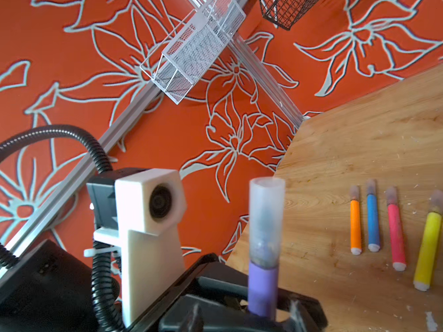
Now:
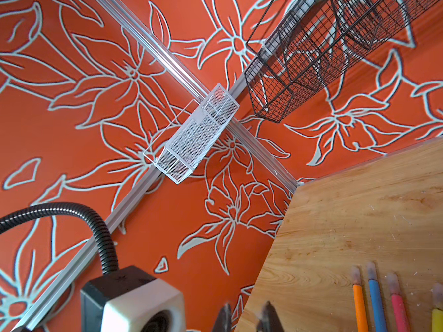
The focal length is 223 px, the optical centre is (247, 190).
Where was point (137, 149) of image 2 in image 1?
[133, 63]
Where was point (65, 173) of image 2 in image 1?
[57, 81]
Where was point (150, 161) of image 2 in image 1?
[148, 77]
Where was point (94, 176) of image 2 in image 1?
[88, 88]
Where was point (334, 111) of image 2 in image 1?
[352, 24]
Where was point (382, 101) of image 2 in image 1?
[409, 8]
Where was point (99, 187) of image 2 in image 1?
[95, 100]
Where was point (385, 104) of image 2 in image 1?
[411, 12]
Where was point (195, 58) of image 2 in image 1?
out of view
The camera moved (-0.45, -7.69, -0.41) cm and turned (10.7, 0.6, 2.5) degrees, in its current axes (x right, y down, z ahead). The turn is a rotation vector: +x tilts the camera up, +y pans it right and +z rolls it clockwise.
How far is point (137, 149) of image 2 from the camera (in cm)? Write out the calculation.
Same point in image 1: (133, 63)
Lens distortion: small, but non-square pixels can throw off triangulation
Depth by eye ≈ 63.0 cm
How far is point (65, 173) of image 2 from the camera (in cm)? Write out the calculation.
Same point in image 1: (57, 81)
Lens distortion: small, but non-square pixels can throw off triangulation
Depth by eye ≈ 53.4 cm
